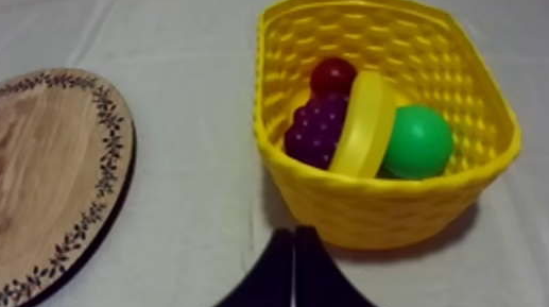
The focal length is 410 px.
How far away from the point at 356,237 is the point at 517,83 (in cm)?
32.5

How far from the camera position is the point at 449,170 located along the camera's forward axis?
0.333m

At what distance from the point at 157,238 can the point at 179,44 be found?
0.268 m

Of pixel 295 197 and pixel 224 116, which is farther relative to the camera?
pixel 224 116

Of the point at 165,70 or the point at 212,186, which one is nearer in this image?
the point at 212,186

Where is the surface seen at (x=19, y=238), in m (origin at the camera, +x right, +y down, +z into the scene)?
(-0.228, 0.075, 0.310)

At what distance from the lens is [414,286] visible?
0.284 metres

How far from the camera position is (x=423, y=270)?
0.958 ft

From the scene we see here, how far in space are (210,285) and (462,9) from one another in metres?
0.529

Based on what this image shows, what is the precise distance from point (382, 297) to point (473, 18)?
17.84 inches

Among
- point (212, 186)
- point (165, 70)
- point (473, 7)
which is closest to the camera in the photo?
point (212, 186)

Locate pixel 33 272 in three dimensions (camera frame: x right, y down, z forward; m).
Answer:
(-0.198, 0.096, 0.285)

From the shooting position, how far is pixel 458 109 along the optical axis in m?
0.332

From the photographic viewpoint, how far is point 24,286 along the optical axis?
0.905 ft

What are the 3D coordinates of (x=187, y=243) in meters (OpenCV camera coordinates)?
(-0.069, 0.071, 0.315)

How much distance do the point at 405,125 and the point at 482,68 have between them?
3.11 inches

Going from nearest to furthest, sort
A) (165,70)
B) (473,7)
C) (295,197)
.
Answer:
1. (295,197)
2. (165,70)
3. (473,7)

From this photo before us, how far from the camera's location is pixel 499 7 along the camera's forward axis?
563mm

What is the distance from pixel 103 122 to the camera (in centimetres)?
38.9

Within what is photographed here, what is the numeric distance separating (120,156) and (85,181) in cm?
4.0

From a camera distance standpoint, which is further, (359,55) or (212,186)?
(359,55)

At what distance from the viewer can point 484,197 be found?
1.094ft

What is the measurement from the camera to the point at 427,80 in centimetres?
38.4
